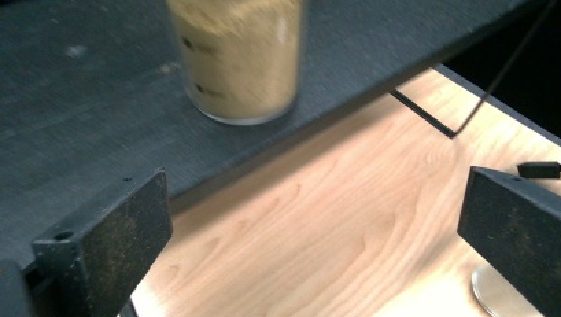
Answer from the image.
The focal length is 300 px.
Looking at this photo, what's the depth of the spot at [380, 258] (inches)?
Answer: 14.3 inches
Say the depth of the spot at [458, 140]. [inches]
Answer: 19.1 inches
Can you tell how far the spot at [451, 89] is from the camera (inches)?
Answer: 21.6 inches
